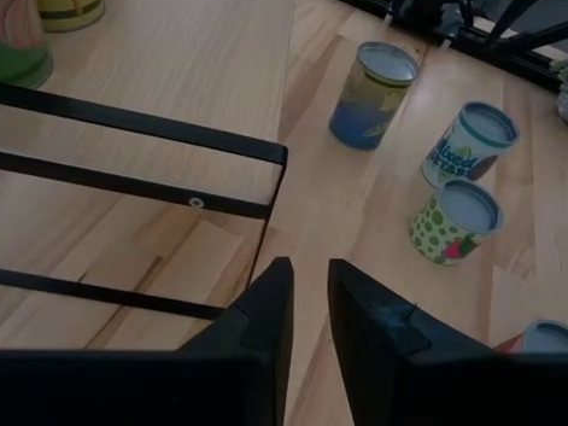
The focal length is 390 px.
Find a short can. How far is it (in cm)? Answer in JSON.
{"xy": [460, 219], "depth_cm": 35.2}
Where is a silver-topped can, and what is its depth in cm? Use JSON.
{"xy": [480, 135], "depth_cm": 38.2}
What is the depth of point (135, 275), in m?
0.312
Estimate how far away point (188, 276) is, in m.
0.321
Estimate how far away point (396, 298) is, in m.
0.080
